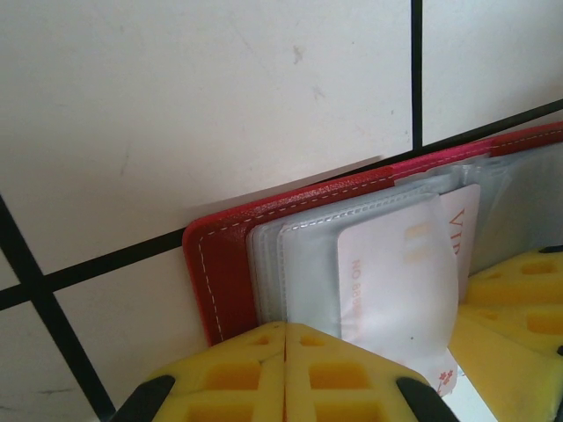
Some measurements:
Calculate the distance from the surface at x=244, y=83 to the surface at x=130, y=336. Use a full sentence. Measured point to point, the surface at x=244, y=83 and the surface at x=130, y=336 are 6 centimetres apart.
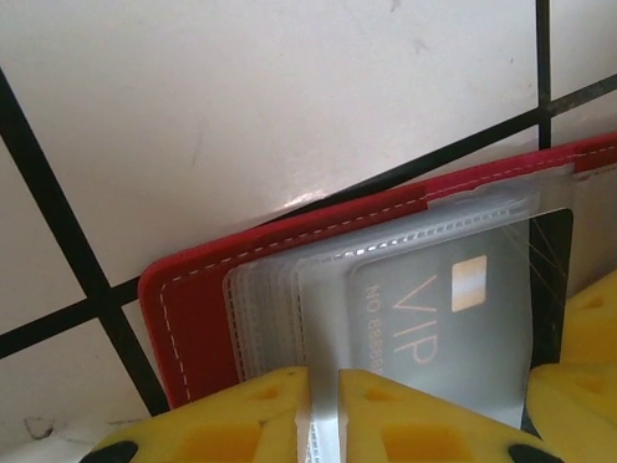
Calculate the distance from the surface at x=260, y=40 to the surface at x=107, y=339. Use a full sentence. Measured point to point, the surface at x=260, y=40 and the surface at x=107, y=339 are 6 centimetres apart.
